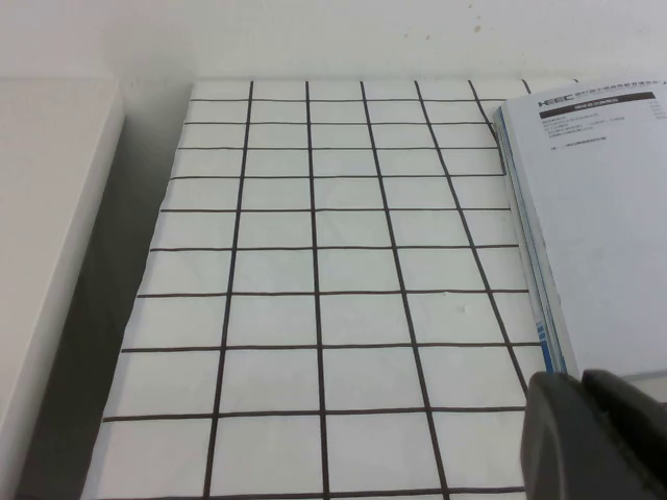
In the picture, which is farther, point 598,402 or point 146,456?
point 146,456

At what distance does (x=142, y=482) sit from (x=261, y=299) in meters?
0.120

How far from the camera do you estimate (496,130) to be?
51.2 cm

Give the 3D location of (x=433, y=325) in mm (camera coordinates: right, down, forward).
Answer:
(57, 37, 346)

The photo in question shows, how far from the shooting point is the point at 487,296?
0.366 meters

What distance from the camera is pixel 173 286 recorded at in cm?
36.4

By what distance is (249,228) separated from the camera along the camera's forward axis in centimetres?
40.7

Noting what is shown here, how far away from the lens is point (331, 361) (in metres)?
0.324

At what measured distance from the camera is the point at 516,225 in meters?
0.416

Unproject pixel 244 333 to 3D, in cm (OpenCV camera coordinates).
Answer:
(-4.6, 4.1, 33.7)

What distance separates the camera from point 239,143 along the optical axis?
0.487 metres

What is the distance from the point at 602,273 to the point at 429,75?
0.275m

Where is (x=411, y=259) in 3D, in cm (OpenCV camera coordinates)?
(5.0, 0.1, 38.8)

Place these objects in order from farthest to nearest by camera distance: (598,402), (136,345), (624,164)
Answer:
1. (624,164)
2. (136,345)
3. (598,402)

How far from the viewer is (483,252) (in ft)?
1.296

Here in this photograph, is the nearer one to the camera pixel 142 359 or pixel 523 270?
pixel 142 359

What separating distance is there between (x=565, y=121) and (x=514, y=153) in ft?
0.133

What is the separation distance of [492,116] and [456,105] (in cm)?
3.2

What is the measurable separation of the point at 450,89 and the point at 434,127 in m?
0.073

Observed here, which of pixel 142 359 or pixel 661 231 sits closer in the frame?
pixel 142 359

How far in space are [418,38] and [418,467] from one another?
0.393 metres

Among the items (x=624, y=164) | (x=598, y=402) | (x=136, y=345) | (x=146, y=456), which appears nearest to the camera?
(x=598, y=402)

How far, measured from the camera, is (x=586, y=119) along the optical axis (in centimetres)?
44.8
